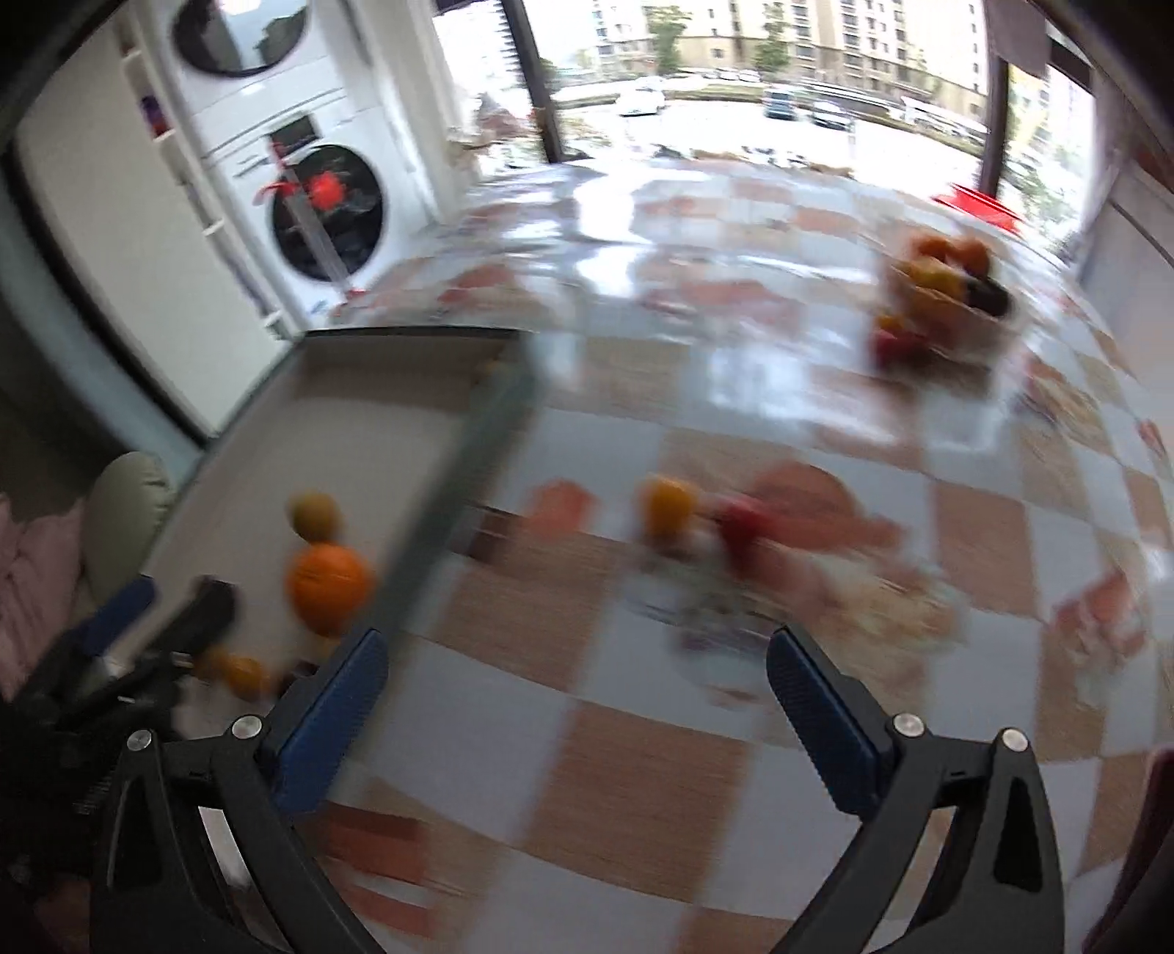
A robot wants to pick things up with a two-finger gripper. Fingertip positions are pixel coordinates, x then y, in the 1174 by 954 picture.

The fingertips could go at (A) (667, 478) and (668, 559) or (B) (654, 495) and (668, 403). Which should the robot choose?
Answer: A

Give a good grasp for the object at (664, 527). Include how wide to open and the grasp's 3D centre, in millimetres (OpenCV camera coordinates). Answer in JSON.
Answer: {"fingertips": [[643, 561], [693, 475]], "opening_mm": 44, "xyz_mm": [38, 6, 177]}

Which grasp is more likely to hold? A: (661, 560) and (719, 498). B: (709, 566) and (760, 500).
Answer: B

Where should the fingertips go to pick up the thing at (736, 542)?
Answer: [[708, 567], [763, 501]]

